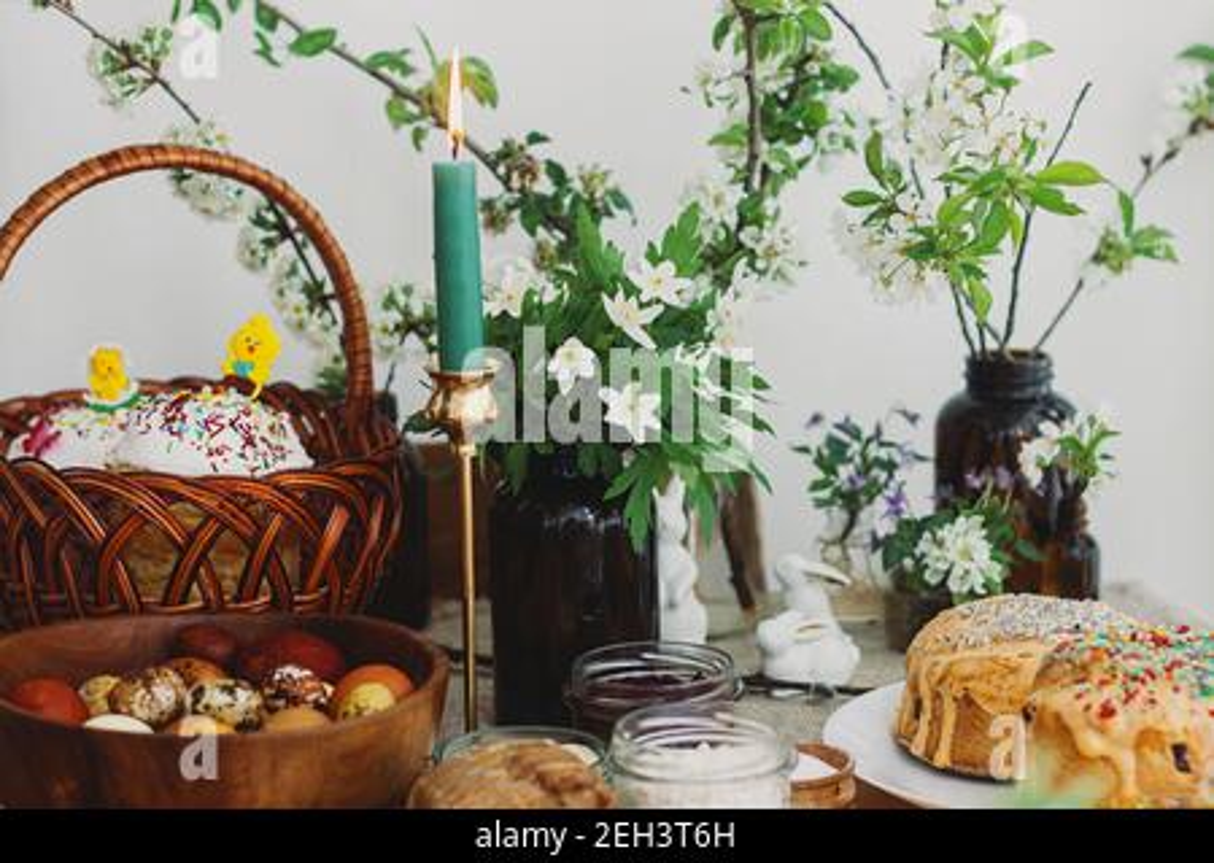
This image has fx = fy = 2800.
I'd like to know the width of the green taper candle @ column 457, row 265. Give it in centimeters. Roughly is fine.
2 cm
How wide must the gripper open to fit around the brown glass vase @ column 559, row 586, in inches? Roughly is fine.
3 in
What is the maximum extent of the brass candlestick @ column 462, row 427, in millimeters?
169 mm
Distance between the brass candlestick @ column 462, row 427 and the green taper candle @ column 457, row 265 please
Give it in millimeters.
77 mm
